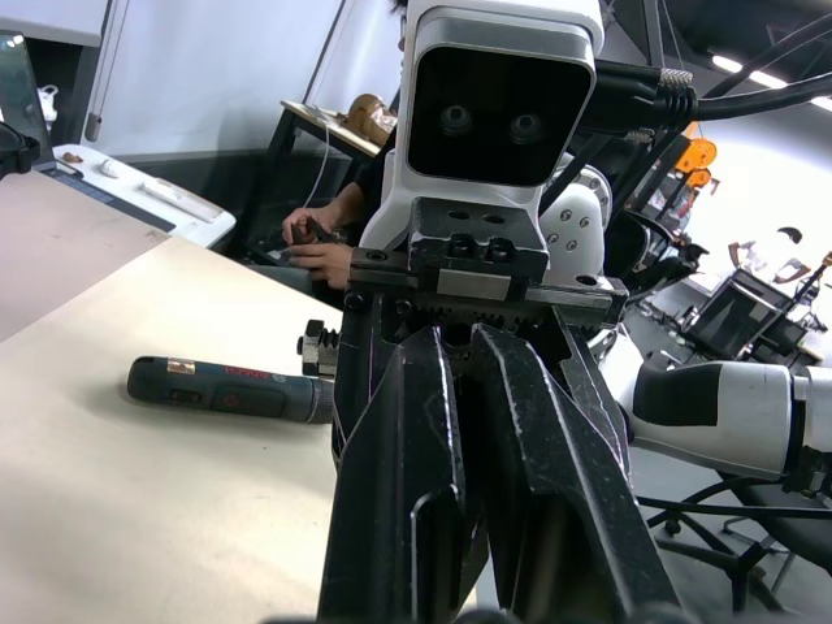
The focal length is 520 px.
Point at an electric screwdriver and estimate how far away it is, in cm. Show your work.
Location: (177, 382)
Opposite edges: (228, 411), (234, 366)
Size in the image = √((234 - 228)² + (411 - 366)²) = 45 px
Physical size ≈ 3.5 cm
Distance = focal length · physical size / size in the image = 520 · 3.5 / 45 = 40.4 cm
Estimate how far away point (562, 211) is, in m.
0.23
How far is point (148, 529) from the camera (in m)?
0.29
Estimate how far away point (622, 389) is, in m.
0.32
